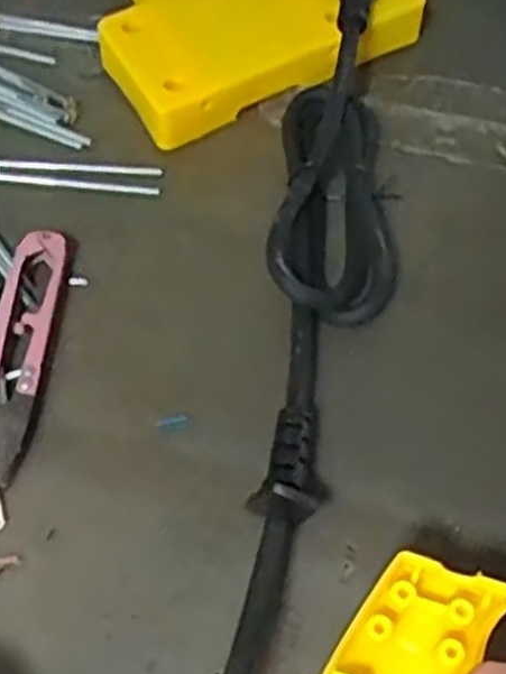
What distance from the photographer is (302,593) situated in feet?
0.85

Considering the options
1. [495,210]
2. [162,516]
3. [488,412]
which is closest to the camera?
[162,516]

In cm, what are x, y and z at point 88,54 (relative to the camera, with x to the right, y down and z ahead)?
(-7.1, -12.2, 38.9)

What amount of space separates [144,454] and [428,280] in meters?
0.12

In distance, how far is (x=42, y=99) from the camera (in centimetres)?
37.5

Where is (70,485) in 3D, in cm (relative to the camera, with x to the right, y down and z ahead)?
(-5.9, 4.8, 28.3)

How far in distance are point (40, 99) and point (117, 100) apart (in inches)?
1.26

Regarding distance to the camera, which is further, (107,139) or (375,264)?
(107,139)

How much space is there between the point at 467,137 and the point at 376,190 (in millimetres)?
47

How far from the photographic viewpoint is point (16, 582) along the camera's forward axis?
10.46 inches

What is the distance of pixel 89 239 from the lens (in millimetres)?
340

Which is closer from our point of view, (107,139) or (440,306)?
(440,306)

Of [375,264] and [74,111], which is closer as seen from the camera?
[375,264]

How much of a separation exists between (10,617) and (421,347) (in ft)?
0.54

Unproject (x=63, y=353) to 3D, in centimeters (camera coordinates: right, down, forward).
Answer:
(-6.7, 0.6, 31.1)

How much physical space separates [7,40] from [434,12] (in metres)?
0.19

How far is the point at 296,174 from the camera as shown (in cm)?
33.2

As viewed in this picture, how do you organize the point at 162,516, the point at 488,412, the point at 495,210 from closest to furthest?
the point at 162,516, the point at 488,412, the point at 495,210

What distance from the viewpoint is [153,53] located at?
357 mm

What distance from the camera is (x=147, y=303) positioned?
0.33m

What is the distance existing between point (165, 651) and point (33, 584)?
0.152 ft

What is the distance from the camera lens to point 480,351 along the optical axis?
12.36 inches

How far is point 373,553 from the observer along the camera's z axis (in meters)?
0.27
